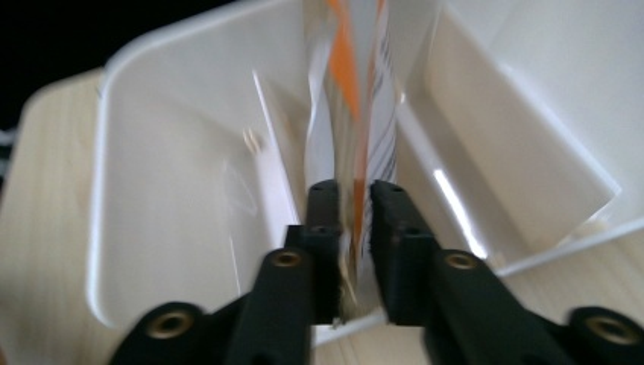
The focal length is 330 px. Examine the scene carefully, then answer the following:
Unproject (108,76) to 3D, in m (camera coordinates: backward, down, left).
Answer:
(-0.148, -0.048, 0.096)

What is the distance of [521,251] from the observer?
0.550 feet

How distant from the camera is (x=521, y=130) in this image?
144 millimetres

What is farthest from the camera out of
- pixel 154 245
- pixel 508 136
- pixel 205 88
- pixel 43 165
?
pixel 43 165

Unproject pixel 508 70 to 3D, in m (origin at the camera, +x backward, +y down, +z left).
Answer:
(-0.218, -0.074, -0.124)

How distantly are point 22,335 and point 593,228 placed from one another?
323mm

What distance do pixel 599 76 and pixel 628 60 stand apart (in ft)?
0.052

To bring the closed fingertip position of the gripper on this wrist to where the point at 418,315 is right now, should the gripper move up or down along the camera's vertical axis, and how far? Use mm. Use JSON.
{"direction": "down", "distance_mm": 25}

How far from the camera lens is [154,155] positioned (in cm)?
15.8

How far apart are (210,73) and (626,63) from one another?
20.0 cm

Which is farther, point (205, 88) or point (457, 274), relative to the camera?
point (205, 88)

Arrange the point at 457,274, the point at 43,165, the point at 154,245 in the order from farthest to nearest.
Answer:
the point at 43,165 > the point at 154,245 > the point at 457,274

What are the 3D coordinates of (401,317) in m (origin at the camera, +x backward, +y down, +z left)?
(-0.077, 0.032, -0.019)

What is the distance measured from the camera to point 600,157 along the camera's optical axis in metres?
0.178

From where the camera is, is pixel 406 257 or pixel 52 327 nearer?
pixel 406 257

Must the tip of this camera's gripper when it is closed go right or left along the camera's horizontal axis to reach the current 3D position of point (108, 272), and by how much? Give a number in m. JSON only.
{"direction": "left", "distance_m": 0.077}

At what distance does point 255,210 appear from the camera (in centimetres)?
20.8

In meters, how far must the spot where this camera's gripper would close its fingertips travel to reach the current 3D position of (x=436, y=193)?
0.098

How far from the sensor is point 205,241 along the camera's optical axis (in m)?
0.178

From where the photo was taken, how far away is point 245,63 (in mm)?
174

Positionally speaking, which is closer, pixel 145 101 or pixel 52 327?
pixel 145 101

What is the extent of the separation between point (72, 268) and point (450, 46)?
0.268 m

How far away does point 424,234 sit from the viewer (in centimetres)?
7.4

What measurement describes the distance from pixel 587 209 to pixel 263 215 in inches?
6.29

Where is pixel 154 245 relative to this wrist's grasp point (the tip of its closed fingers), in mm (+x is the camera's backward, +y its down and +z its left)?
(-20, 19, 76)

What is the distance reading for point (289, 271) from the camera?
66 mm
